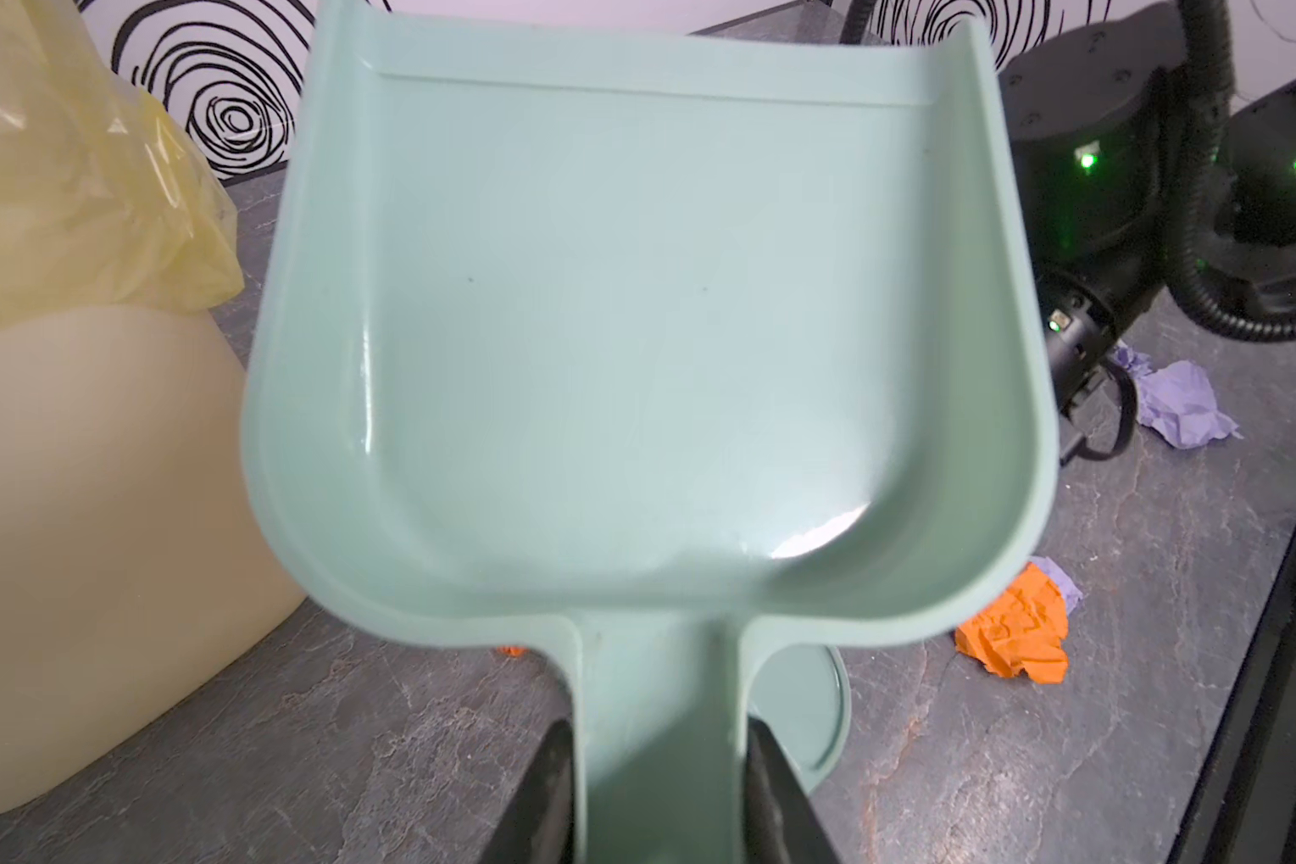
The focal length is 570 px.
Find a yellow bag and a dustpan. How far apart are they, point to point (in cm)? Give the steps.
Yellow bag: at (36, 195), depth ≈ 12.1 cm
Dustpan: at (646, 415), depth ≈ 12.4 cm
Difference in the image plane ≈ 13.7 cm
Depth difference = 12.4 − 12.1 = 0.3 cm
Total distance = √(difference in the image plane² + depth difference²) = √(13.7² + 0.3²) = 13.7 cm
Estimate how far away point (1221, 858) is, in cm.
29.0
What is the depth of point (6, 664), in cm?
17.4
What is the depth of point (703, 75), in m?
0.134
